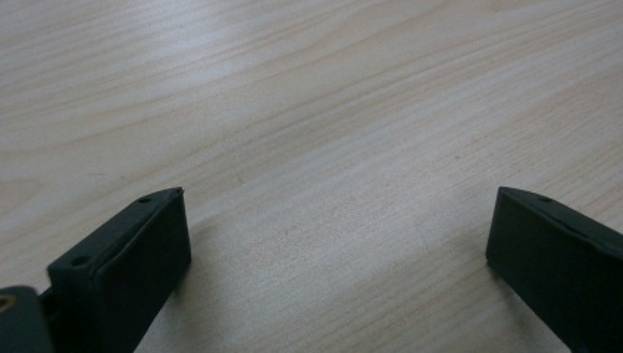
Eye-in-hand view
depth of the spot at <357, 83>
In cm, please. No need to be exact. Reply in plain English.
The spot at <357, 83> appears at a camera distance of 13 cm.
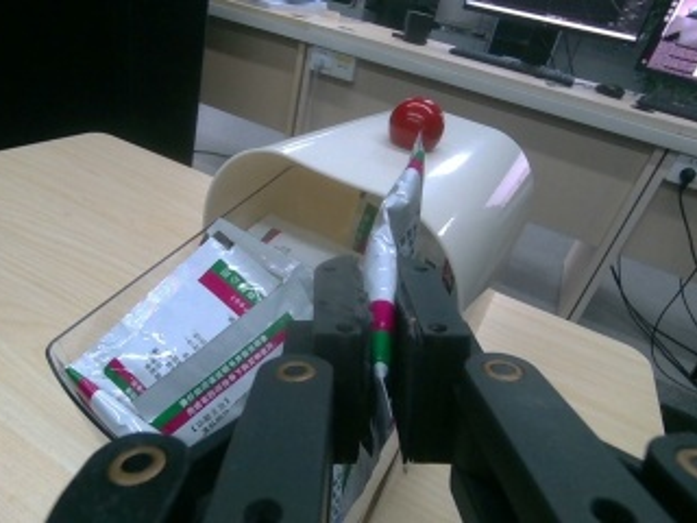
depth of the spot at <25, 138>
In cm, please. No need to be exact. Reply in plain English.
The spot at <25, 138> appears at a camera distance of 95 cm.
